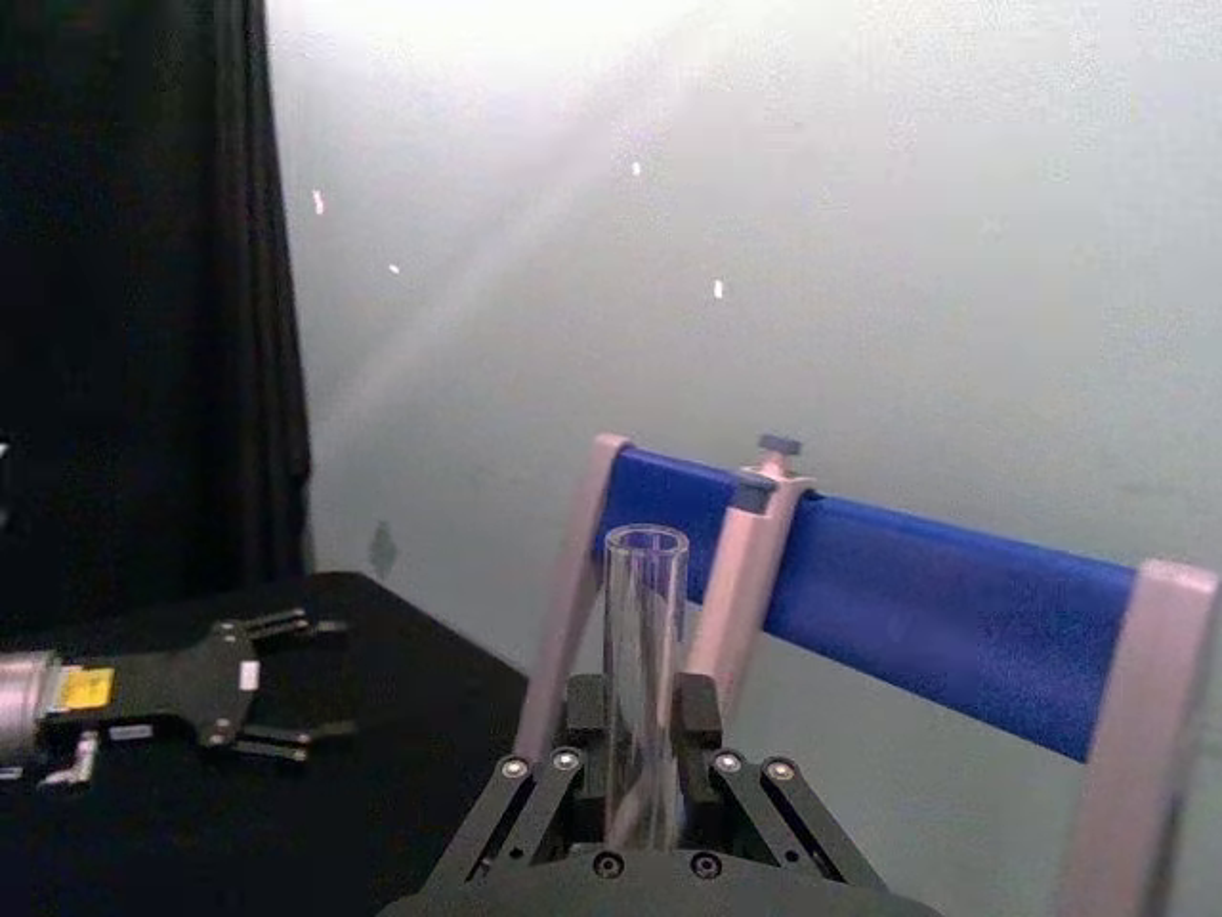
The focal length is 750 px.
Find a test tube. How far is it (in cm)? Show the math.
Position in the image: (642, 793)
Edge pixels: (606, 686), (671, 688)
Apparent size = √((671 − 606)² + (688 − 686)²) = 65 px
Physical size ≈ 1.2 cm
Depth = focal length × physical size ÷ apparent size = 750 × 1.2 ÷ 65 = 13.8 cm
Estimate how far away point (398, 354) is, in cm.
81.4
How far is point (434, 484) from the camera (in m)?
0.795
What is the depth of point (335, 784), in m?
0.541
